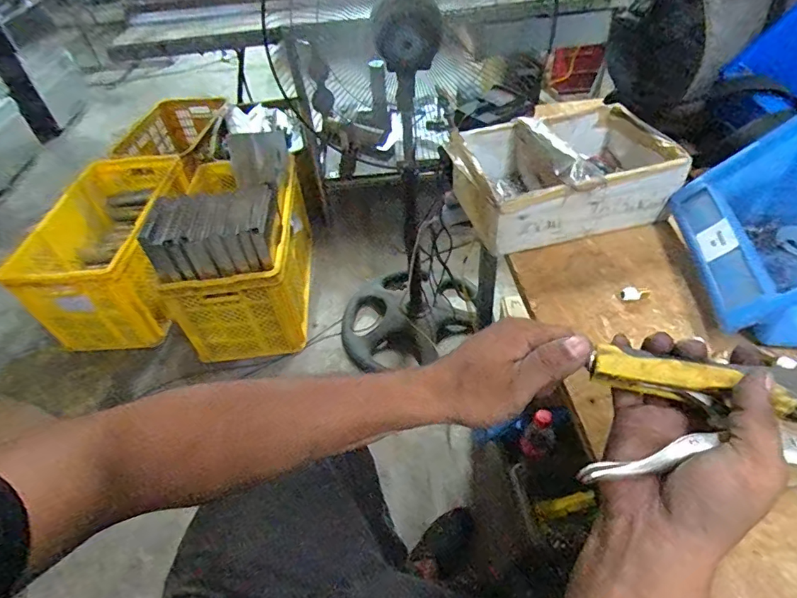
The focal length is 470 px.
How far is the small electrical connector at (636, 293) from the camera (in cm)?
45.7
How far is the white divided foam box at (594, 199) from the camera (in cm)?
55.3
